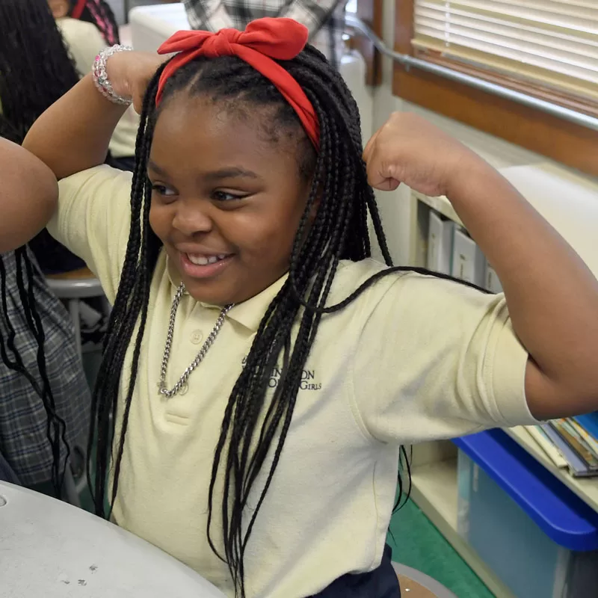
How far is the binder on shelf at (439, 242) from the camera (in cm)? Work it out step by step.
Edges: (442, 214), (437, 272)
Real span ≈ 11.8 cm
Apparent span = √((442 − 437)² + (272 − 214)²) = 58 px
Focal length ≈ 770 px
Distance from the camera = focal length × real span / apparent span = 770 × 11.8 / 58 = 156.7 cm
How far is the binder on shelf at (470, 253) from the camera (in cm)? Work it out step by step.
Edges: (456, 225), (482, 287)
Real span ≈ 13.1 cm
Apparent span = √((482 − 456)² + (287 − 225)²) = 67 px
Distance from the camera = focal length × real span / apparent span = 770 × 13.1 / 67 = 150.6 cm
